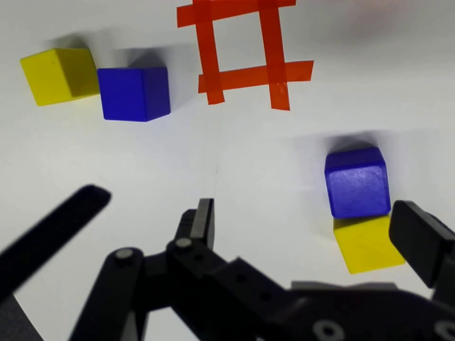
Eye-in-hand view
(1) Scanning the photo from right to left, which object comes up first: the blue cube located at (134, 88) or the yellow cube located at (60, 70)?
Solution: the blue cube
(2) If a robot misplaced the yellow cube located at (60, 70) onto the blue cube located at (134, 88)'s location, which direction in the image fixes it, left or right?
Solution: left
